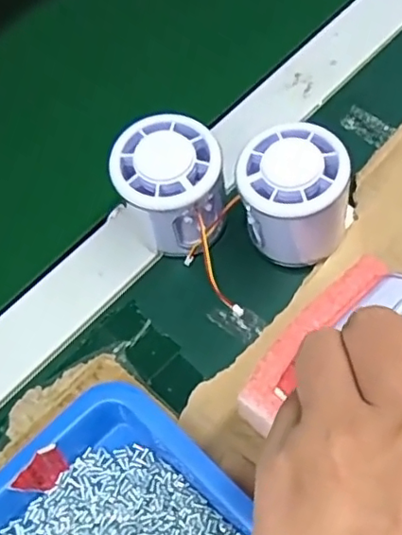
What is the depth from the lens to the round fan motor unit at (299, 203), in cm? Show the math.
Opposite edges: (292, 123), (292, 267)
Real span across the view ≈ 7.9 cm
Apparent span = 267 - 123 = 144 px
Focal length ≈ 580 px
Depth = focal length · real span / apparent span = 580 · 7.9 / 144 = 31.8 cm
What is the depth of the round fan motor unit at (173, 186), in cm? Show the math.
Opposite edges: (166, 113), (166, 256)
Real span across the view ≈ 8.0 cm
Apparent span = 256 - 113 = 143 px
Depth = focal length · real span / apparent span = 580 · 8.0 / 143 = 32.4 cm
